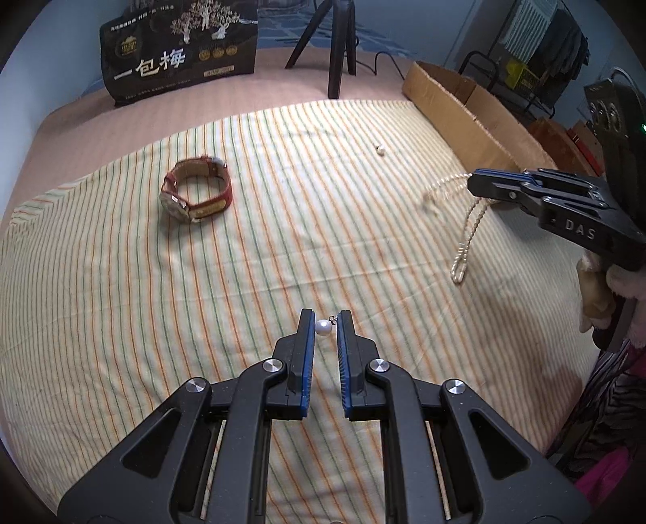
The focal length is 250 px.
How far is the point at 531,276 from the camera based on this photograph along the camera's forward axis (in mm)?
205

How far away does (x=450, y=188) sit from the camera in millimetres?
233

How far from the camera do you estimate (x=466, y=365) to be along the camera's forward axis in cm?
15.2

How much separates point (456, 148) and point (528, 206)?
0.190m

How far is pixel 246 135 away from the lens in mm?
217

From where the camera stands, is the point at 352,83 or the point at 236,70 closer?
the point at 236,70

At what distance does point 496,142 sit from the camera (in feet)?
0.631

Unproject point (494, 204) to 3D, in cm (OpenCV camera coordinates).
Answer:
(20.3, -5.9, 24.1)

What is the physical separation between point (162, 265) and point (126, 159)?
0.138 meters

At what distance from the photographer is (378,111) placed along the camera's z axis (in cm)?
28.2

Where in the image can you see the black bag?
(178,53)

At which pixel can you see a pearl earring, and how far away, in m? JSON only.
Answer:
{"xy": [323, 327], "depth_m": 0.114}

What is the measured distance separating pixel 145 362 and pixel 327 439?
122 millimetres

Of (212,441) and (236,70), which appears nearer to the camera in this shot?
(212,441)

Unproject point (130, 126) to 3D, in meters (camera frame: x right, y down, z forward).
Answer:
(-0.240, -0.159, 0.208)

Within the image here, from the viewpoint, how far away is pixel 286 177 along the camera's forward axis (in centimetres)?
19.9

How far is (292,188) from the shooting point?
195 mm

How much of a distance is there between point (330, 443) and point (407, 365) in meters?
0.071

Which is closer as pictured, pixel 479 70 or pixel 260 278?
pixel 260 278
